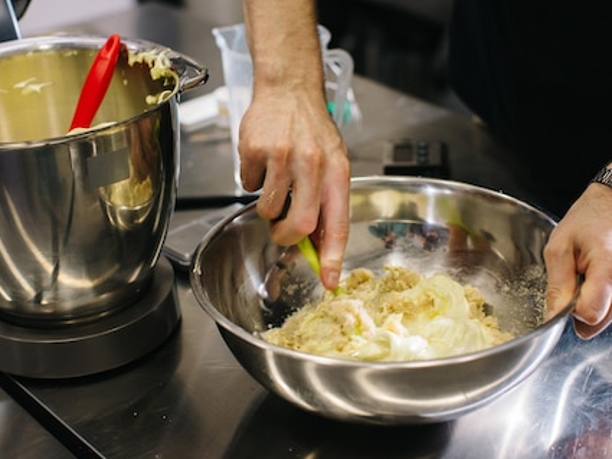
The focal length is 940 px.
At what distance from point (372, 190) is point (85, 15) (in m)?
3.00

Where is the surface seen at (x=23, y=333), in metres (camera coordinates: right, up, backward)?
(-0.32, -0.12, -1.06)

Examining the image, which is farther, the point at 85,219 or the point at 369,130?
the point at 369,130

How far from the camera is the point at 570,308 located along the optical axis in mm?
892

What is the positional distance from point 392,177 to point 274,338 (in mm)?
269

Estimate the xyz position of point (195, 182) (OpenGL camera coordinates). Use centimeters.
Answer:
(-17, 7, -145)

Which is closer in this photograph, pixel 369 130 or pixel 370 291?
pixel 370 291

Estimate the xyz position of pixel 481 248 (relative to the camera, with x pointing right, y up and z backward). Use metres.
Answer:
(0.21, -0.02, -1.13)

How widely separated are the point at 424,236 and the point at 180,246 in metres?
0.32

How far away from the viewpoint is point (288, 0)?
4.06 feet

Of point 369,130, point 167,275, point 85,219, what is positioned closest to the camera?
point 85,219

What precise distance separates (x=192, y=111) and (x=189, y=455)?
827mm

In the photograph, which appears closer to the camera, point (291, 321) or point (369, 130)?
point (291, 321)

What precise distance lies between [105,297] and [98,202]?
13 cm

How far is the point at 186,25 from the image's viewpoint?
6.85ft

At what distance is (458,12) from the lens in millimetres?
1764

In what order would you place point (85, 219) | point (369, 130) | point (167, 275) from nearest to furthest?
1. point (85, 219)
2. point (167, 275)
3. point (369, 130)

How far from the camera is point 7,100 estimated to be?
1177 millimetres

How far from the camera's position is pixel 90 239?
39.4 inches

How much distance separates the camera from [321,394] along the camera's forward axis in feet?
2.86

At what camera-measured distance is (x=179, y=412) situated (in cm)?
100

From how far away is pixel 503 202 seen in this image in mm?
1100

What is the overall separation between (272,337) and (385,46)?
2.78 metres
